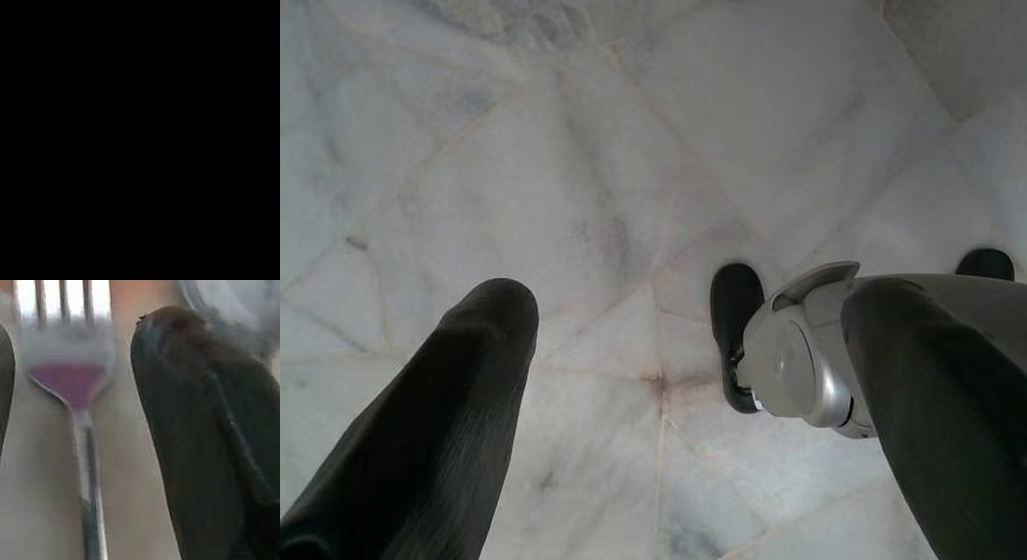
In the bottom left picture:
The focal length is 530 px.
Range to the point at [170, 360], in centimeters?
8.3

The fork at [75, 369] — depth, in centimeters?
11.9

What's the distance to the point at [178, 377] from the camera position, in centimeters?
7.8

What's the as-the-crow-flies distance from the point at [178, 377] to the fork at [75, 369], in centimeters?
4.6

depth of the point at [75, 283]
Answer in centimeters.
12.6

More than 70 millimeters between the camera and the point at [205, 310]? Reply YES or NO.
YES

